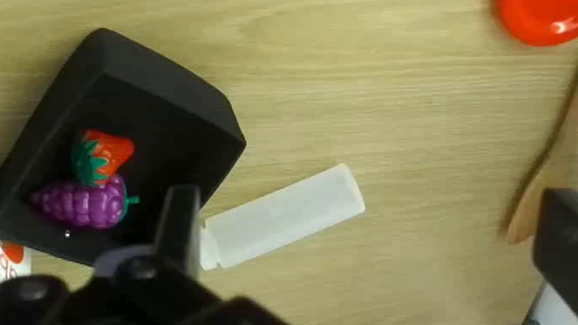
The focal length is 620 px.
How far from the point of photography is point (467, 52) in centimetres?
58.9

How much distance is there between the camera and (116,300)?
11.0 centimetres

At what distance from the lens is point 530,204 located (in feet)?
2.45

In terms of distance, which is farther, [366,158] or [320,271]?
[320,271]

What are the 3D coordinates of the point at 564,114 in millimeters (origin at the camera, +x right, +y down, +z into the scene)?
(293, -51, 680)

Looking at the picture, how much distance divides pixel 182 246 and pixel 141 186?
449mm

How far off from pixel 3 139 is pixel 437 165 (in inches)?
16.78

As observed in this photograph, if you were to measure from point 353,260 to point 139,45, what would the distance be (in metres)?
0.37

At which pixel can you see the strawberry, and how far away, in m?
(111, 154), 0.484 m

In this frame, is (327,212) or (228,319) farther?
(327,212)

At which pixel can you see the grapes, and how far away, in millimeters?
[82, 202], 490 millimeters

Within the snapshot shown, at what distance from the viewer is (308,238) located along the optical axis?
0.68 meters

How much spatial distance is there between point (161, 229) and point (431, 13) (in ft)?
1.54

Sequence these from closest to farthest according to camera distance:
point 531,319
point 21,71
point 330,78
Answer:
point 21,71 < point 330,78 < point 531,319

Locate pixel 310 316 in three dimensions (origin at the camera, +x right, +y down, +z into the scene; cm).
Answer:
(2.5, 18.7, 76.6)

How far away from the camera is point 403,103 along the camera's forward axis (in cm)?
60.1

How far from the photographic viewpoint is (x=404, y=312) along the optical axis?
0.82 metres

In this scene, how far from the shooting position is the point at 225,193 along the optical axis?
0.60 metres

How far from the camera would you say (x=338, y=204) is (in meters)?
0.58
